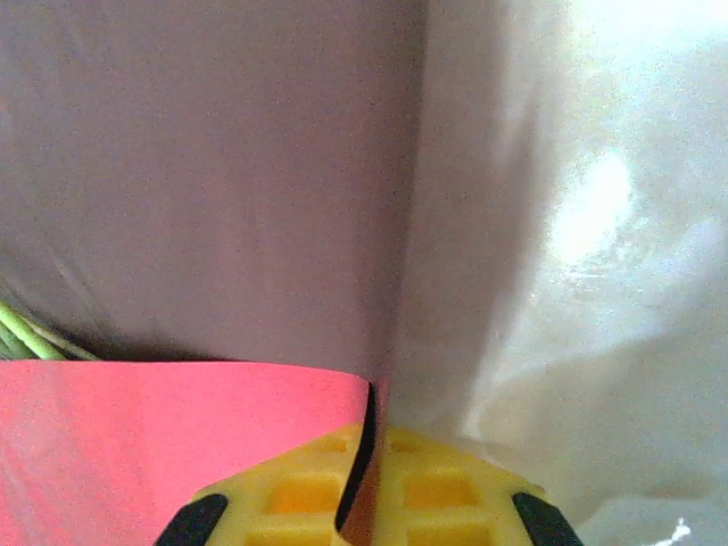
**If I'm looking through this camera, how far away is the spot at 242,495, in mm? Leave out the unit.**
64

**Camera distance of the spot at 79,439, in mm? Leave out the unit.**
168

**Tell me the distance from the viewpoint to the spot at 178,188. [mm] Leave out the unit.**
112

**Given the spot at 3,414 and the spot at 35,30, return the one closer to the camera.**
spot at 35,30

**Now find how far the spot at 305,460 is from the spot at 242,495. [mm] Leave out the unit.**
13

